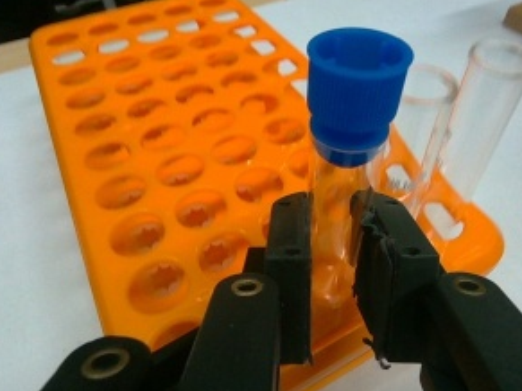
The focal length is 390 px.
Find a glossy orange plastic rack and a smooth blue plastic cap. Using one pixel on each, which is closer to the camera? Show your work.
Glossy orange plastic rack: pixel (169, 74), depth ≈ 19.6 cm
Smooth blue plastic cap: pixel (359, 56), depth ≈ 5.6 cm
Depths: 5.6 < 19.6
Closer to the camera: smooth blue plastic cap
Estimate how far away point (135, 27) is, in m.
0.225
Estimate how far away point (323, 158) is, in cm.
6.2
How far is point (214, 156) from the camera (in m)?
0.154
